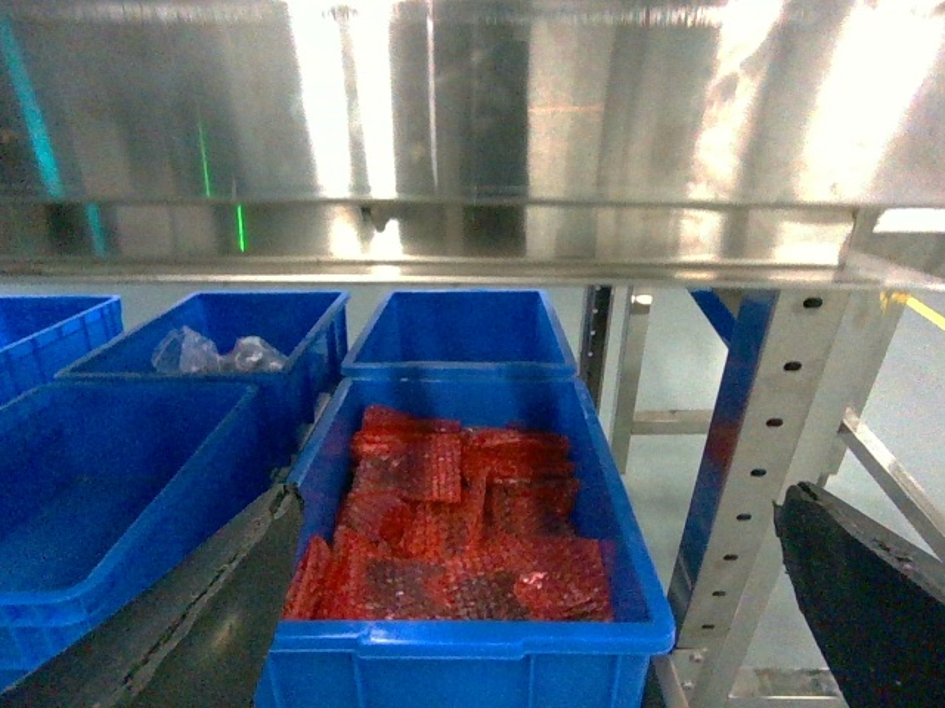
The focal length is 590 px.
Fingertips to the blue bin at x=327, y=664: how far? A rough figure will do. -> 0.44 metres
